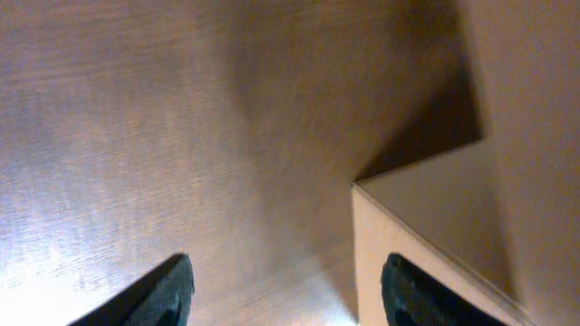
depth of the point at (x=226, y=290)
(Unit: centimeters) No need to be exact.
17cm.
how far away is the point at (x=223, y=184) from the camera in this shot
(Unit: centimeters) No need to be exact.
14cm.
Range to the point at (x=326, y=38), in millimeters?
136mm.
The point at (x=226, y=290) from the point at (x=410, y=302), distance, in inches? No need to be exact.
5in.
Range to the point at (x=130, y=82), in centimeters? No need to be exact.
11cm.
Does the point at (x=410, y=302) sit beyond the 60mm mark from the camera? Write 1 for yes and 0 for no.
1
